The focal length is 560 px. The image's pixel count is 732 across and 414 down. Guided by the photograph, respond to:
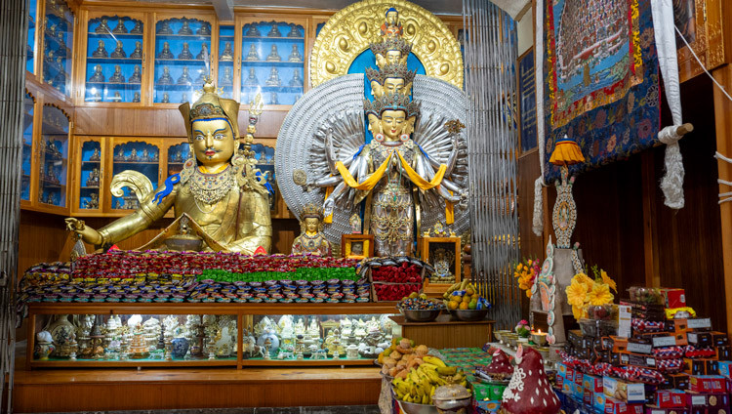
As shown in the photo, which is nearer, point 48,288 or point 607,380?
point 607,380

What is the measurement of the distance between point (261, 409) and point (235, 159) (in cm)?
279

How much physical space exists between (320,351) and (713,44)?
302 cm

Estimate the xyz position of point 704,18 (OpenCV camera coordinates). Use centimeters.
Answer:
(139, -77, 228)

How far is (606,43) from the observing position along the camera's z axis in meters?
2.87

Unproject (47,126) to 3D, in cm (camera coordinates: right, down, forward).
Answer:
(-321, -81, 559)

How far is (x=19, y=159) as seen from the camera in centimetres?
369

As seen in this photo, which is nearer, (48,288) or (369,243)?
(48,288)

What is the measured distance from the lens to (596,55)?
9.73ft

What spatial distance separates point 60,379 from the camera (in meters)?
3.61

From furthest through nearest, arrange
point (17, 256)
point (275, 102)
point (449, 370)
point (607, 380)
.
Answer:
point (275, 102)
point (17, 256)
point (449, 370)
point (607, 380)

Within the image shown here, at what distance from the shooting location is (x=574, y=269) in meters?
2.64

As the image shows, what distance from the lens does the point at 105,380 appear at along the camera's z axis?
3588 mm

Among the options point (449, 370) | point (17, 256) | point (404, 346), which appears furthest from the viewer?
point (17, 256)

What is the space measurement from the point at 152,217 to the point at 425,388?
4.06 m

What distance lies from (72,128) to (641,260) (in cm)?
574

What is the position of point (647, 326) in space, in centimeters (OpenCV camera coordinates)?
(106, 45, 209)

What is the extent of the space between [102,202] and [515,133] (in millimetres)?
4403

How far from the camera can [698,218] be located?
3.37m

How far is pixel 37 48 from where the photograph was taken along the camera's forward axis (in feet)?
17.8

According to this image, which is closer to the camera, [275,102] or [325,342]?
[325,342]

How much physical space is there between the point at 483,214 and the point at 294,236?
2724 millimetres

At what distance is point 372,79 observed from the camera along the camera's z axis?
229 inches
